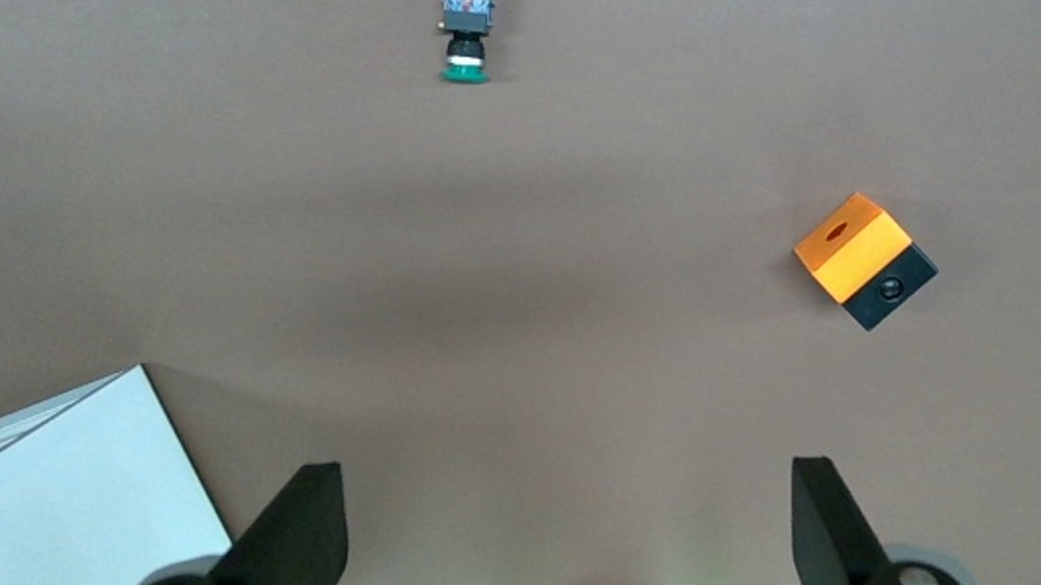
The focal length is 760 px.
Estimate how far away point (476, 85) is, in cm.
62.3
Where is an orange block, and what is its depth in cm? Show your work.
Position in the image: (857, 240)
Opposite edges: (817, 277), (889, 214)
Size in the image = √((889 − 817)² + (277 − 214)²) = 96 px
Physical size ≈ 7.1 cm
Distance from the camera = focal length × physical size / size in the image = 760 × 7.1 / 96 = 56.2 cm
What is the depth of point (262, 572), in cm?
11.4
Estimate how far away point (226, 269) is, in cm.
66.2
